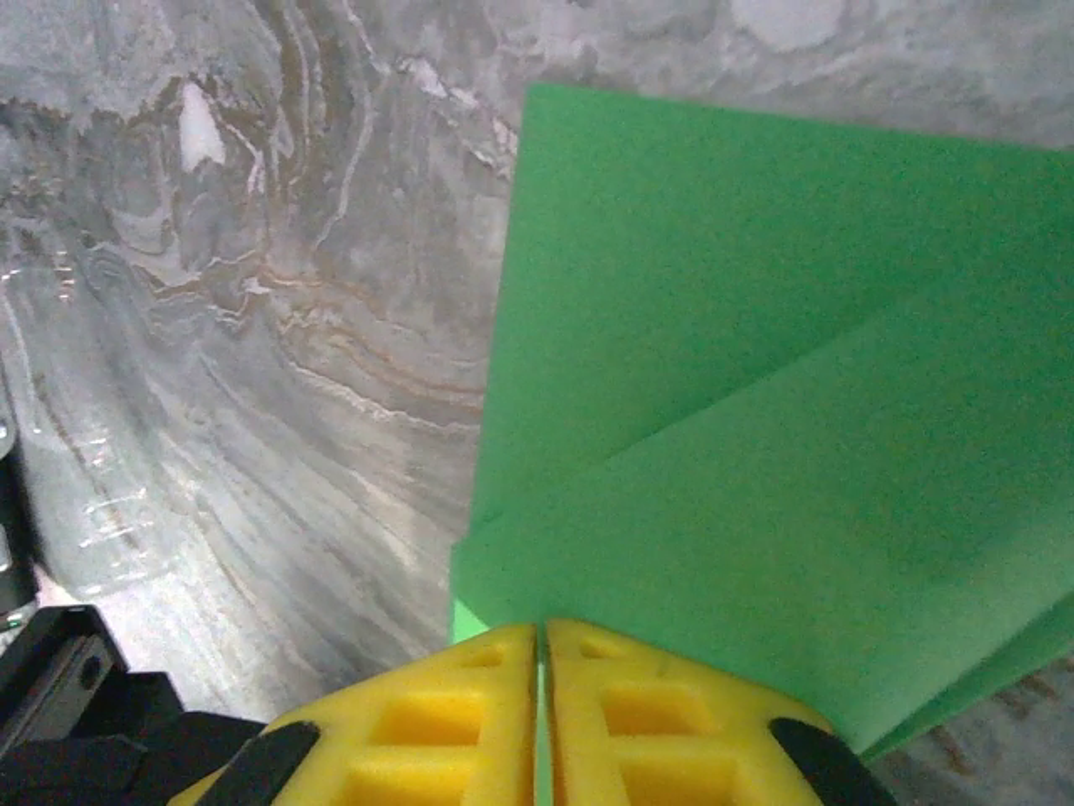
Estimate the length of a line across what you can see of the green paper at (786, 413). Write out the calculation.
Actual span ≈ 5.6 cm
Edge pixels: (752, 677), (825, 124)
Span in pixels = √((825 - 752)² + (677 - 124)²) = 558 px
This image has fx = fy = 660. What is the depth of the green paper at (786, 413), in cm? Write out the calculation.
Distance = focal length × actual span / span in pixels = 660 × 5.6 / 558 = 6.6 cm
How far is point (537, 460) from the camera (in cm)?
8.8
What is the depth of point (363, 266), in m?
0.109
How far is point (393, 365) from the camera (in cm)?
10.9
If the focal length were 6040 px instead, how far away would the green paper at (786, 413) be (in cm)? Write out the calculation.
Distance = focal length × actual span / span in pixels = 6040 × 5.6 / 558 = 60.6 cm
